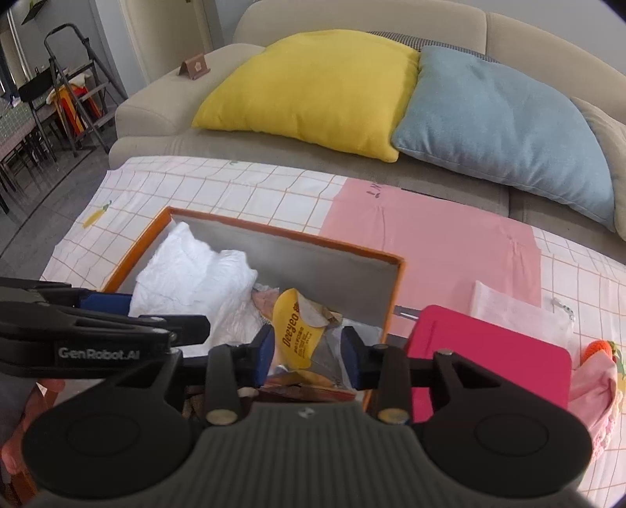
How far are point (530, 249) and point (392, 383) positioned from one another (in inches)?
14.75

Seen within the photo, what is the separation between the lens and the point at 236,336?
233 millimetres

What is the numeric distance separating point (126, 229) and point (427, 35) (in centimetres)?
105.9

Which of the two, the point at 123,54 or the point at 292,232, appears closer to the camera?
the point at 292,232

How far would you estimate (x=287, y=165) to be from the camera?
19.34 inches

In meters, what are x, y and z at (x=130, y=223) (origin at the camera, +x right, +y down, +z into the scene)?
(-0.301, -0.067, 0.427)

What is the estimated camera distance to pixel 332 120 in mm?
417

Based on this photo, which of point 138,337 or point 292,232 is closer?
point 138,337

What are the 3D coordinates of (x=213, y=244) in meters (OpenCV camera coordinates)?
(-0.090, -0.018, 0.268)

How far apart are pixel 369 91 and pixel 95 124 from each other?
2.19 metres

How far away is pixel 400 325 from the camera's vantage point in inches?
11.18

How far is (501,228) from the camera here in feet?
1.12

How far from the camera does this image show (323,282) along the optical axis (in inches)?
9.71

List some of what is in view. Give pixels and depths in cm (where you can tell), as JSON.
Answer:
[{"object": "bright pink box", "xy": [489, 364]}, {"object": "yellow cushion", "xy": [313, 90], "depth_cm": 43.1}, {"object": "blue cushion", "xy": [497, 117], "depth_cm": 34.4}, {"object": "pink cloth", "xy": [595, 391]}, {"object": "paler pink sheet", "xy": [430, 242], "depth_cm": 34.2}, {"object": "beige sofa", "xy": [164, 113], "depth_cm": 63.7}]

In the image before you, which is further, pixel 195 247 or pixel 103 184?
pixel 103 184

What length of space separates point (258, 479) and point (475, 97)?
53.5cm

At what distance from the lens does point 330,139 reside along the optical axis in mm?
436

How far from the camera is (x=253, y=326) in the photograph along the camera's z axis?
24.9 centimetres
